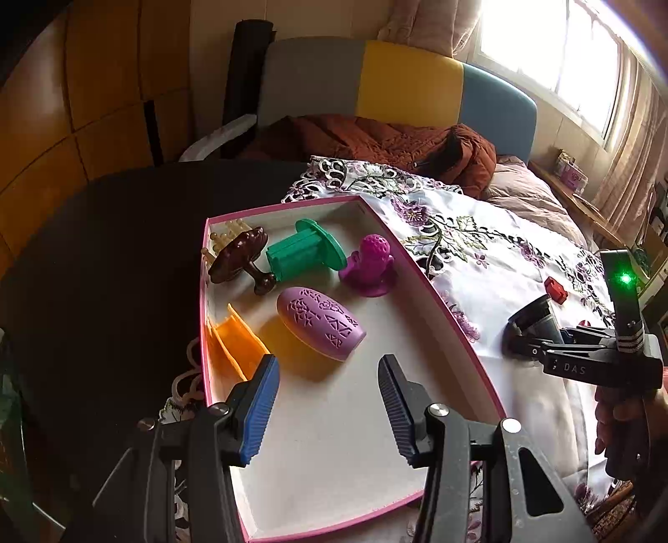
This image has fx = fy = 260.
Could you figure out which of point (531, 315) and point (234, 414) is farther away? point (531, 315)
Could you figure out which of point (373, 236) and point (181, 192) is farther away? point (181, 192)
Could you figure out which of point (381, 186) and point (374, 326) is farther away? point (381, 186)
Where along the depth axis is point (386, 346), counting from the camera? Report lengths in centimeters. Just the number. 20.5
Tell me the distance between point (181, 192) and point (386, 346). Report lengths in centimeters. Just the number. 39.4
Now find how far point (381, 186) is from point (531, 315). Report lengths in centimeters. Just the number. 29.7
